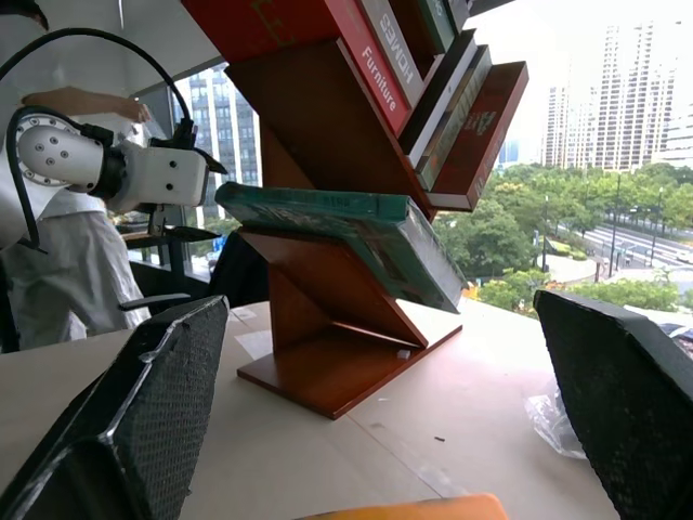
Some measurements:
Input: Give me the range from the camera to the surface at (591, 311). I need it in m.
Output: About 0.079m.
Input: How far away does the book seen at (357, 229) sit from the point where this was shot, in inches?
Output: About 13.9in.
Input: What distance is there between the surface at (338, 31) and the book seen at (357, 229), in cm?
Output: About 15.2cm.
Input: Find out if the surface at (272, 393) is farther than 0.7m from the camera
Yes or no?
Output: No.
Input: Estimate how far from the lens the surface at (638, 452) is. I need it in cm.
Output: About 6.7cm.
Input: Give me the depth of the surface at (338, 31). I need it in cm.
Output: About 32.6cm.
